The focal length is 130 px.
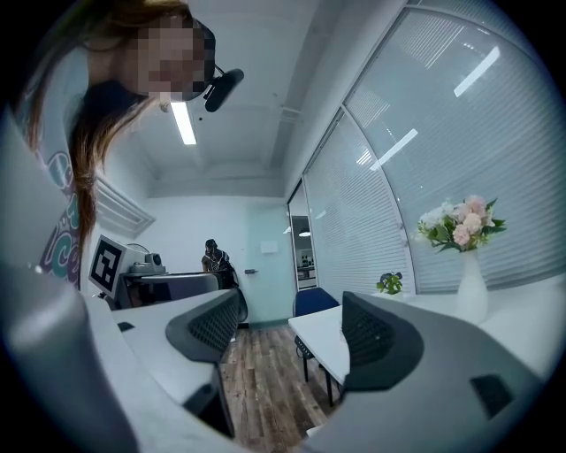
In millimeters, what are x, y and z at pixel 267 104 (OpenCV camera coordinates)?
(-276, -1799, 1542)

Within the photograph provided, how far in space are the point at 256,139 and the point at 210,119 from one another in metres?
0.922

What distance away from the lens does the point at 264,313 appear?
6.597 feet

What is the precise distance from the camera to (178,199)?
88.78 inches

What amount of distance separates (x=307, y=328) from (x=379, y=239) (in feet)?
2.227

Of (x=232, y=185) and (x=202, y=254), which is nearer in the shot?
(x=202, y=254)

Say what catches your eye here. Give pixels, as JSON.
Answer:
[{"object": "person", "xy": [216, 259]}]

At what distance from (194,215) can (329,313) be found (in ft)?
8.749

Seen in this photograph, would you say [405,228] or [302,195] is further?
[302,195]

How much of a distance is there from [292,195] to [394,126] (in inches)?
75.69

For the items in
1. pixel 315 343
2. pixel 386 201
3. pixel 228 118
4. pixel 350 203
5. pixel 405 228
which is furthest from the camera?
pixel 228 118

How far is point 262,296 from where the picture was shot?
2.085 meters

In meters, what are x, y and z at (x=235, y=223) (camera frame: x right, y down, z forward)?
(-0.933, -0.077, 2.369)

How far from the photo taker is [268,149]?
246.1cm

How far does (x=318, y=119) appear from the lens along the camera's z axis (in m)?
1.349

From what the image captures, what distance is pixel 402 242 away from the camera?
582 mm

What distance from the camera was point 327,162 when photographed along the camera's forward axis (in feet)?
4.335

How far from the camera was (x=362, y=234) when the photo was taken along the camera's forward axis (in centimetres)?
90.1
